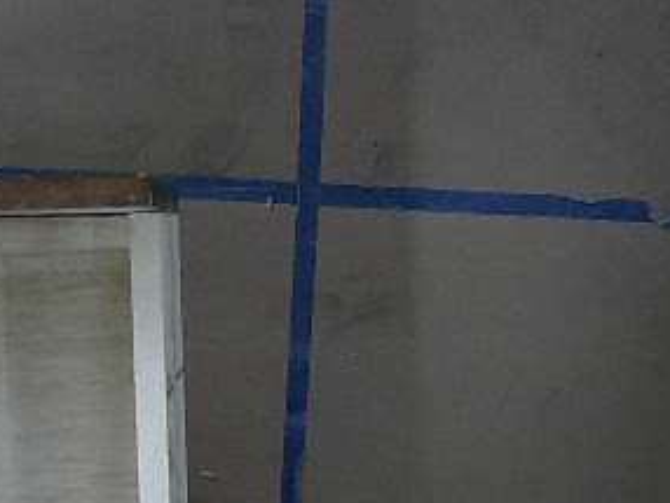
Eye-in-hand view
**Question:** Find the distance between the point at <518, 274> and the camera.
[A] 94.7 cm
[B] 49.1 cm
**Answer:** B

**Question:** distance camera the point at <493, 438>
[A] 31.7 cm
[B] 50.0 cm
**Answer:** B

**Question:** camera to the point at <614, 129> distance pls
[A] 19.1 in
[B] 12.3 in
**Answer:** A

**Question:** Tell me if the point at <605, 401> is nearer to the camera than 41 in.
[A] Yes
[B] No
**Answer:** A

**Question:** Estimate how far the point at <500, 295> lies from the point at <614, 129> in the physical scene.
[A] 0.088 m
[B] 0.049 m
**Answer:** A

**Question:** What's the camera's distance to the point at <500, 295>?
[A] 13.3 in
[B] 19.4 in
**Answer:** B

